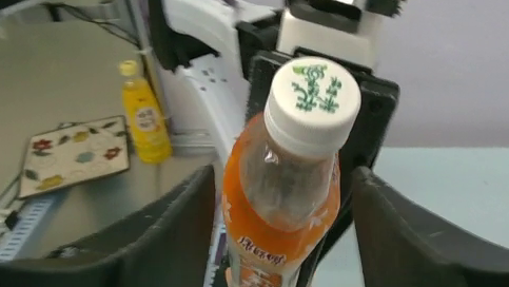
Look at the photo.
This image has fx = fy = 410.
Measured from the camera, the closer of the flowered mat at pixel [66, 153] and the cap is the cap.
For the yellow bottle, the width is 6.1 centimetres.
The distance separating the cap at pixel [313, 106] and the yellow bottle at pixel [143, 111] is roughly 71.6 centimetres.
